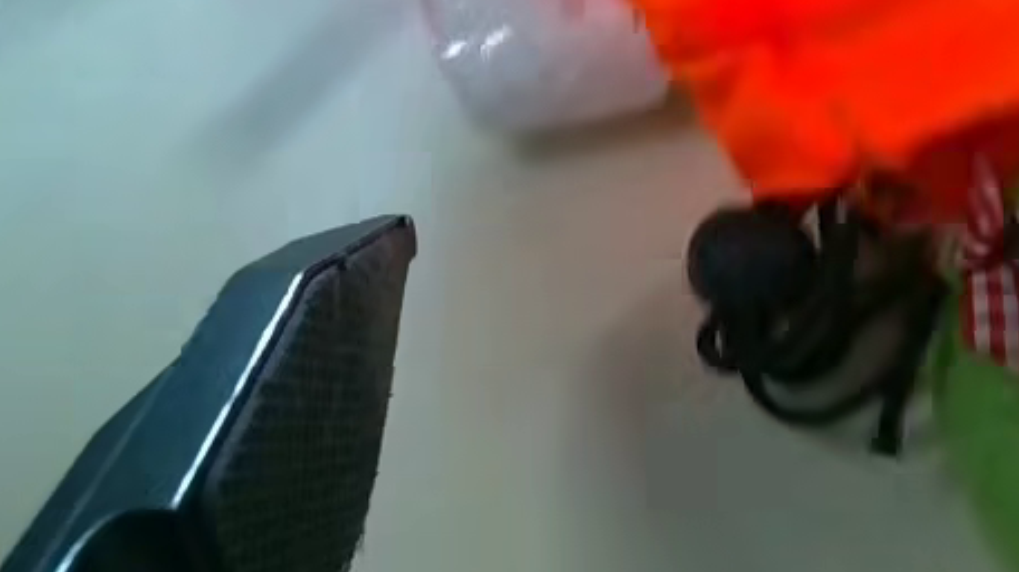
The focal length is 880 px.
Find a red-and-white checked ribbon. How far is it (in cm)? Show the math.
Location: (995, 304)
Edge pixels: (978, 159), (999, 361)
Apparent span = sqrt((999 - 978)^2 + (361 - 159)^2) = 203 px
True span ≈ 2.3 cm
Depth = focal length * true span / apparent span = 880 * 2.3 / 203 = 10.0 cm
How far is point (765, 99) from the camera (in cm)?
9.8
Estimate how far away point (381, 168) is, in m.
0.156
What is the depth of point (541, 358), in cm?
13.0
